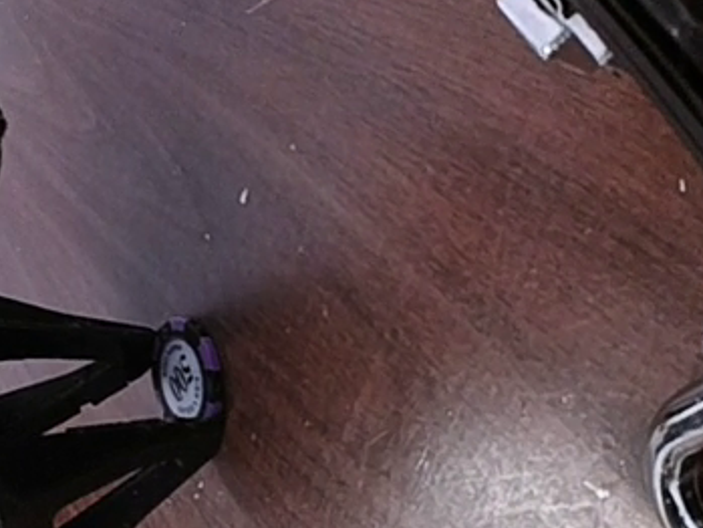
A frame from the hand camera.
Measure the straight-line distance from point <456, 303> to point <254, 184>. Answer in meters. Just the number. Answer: 0.074
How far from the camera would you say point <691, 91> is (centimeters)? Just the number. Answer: 7.1
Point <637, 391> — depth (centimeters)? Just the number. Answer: 10.9
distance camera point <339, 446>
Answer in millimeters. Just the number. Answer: 162
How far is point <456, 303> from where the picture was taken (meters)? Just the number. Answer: 0.137
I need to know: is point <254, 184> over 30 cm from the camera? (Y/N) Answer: N.
